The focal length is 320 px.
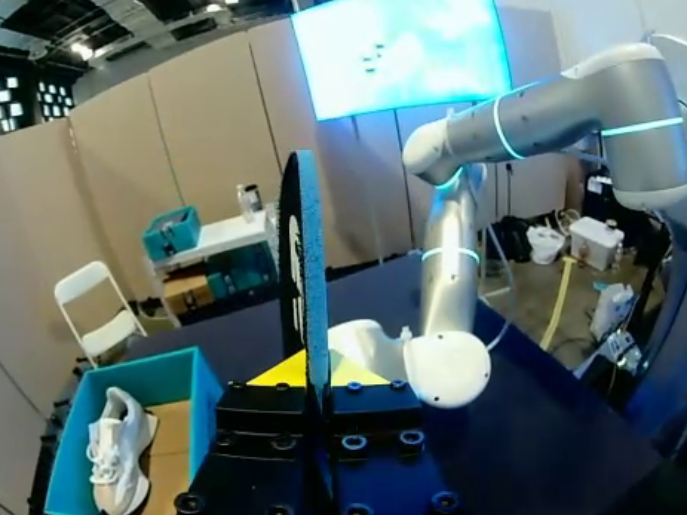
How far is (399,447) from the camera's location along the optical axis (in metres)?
0.07

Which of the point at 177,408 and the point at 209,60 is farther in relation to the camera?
the point at 209,60

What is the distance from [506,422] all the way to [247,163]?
1965mm

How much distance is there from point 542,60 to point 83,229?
376.8 centimetres

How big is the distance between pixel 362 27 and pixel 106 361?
2.68 m

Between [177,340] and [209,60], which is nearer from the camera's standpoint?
[177,340]

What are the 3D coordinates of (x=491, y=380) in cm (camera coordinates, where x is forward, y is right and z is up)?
(52.5, 28.7, -24.0)

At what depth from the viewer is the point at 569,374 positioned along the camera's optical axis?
1.538 feet

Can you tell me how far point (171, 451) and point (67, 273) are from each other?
1.99 metres

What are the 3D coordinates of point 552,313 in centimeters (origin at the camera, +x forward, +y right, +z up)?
(156.6, 125.9, -36.1)

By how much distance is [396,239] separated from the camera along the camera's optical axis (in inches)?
89.52

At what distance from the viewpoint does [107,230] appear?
1.98 metres

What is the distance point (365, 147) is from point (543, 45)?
170.7cm

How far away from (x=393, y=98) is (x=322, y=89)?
38.6 cm

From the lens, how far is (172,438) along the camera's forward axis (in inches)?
19.45

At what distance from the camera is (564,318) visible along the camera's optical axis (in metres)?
1.50

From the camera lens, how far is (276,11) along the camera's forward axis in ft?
16.08

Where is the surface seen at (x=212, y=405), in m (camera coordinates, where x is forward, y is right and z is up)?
(0.503, -0.236, -0.282)

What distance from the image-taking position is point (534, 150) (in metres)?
0.35

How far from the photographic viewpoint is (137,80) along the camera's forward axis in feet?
5.15

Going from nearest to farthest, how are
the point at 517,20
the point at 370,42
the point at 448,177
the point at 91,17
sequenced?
the point at 448,177 → the point at 370,42 → the point at 517,20 → the point at 91,17

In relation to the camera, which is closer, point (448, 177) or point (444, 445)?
point (444, 445)

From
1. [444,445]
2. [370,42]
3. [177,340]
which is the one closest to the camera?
[444,445]
